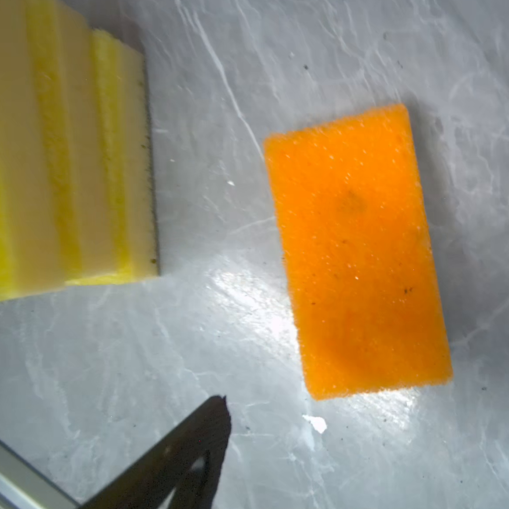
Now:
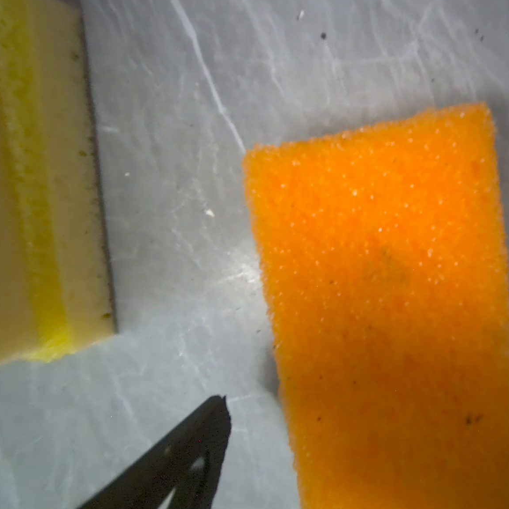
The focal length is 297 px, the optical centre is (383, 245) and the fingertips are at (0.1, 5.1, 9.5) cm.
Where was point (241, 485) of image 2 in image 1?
[251, 383]
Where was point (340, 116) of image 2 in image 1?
[317, 116]
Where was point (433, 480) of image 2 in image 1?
[386, 335]
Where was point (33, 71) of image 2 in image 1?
[118, 92]
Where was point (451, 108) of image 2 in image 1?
[384, 106]
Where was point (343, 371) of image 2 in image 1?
[328, 269]
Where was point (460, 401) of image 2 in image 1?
[400, 280]
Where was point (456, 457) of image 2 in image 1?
[400, 317]
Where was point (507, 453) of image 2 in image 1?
[429, 309]
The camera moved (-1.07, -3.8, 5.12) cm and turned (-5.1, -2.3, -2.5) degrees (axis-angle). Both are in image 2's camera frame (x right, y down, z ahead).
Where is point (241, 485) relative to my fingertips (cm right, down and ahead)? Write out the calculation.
In image 1: (251, 383)
Lens distortion: small
With the camera's turn undone = (251, 383) rotated by (5.1, 2.3, 2.5) degrees = (264, 345)
Disparity in y = 345 - 485 = -140 px
Pixels from centre = 345 - 245 = 100 px
Depth = (focal length * move down - pixels from centre * move ahead) / disparity = (297 * (-3.8) - 100 * 5.12) / (-140) = (-1128.6 - 512) / (-140) = -1640.6 / (-140) = 11.7 cm
Right of the camera: about -5.6 cm
Down from the camera: about 8.9 cm
From the fingertips = (right, down, depth) - fingertips = (-5.6, 8.9, 11.7) - (0.1, 5.1, 9.5) = (-5.7, 3.8, 2.2) cm
Between the fingers? no
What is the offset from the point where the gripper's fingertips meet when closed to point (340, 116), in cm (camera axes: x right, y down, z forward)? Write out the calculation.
In image 1: (317, 116)
Lens distortion: small, but non-square pixels can throw off triangulation
Depth by eye: about 9.8 cm
Right of the camera: about -1.4 cm
Down from the camera: about -4.0 cm
From the fingertips = (right, down, depth) - fingertips = (-1.4, -4.0, 9.8) - (0.1, 5.1, 9.5) = (-1.5, -9.1, 0.3) cm
Between the fingers? no
